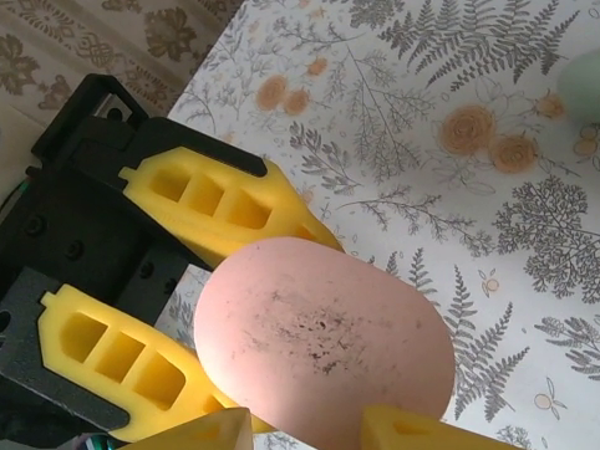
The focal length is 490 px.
depth of the surface at (300, 220)
Answer in mm. Answer in a sentence.
Answer: From the lens, the surface at (300, 220) is about 127 mm away.
Need depth of the surface at (245, 64) from the camera. Answer in mm. Answer in a sentence.
Answer: The camera is separated from the surface at (245, 64) by 540 mm.
Which is the more faraway one, the surface at (591, 430) or the surface at (548, 160)? Answer in a sentence.
Answer: Between the surface at (591, 430) and the surface at (548, 160), the more distant from the lens is the surface at (548, 160).
Is it the case that the surface at (515, 398) is closer to the camera than the surface at (342, 90)? Write 1 for yes and 0 for no.
Answer: 1
How far does the surface at (401, 243) lie from the point of view of this shot? Answer in mm. Answer in a sentence.
Answer: The estimated depth of the surface at (401, 243) from the camera is 354 mm.
Could you tell me how far apart the surface at (300, 220) and the surface at (401, 243) really are? Answer in mm. Answer in a sentence.
Answer: The actual distance between the surface at (300, 220) and the surface at (401, 243) is close to 239 mm.
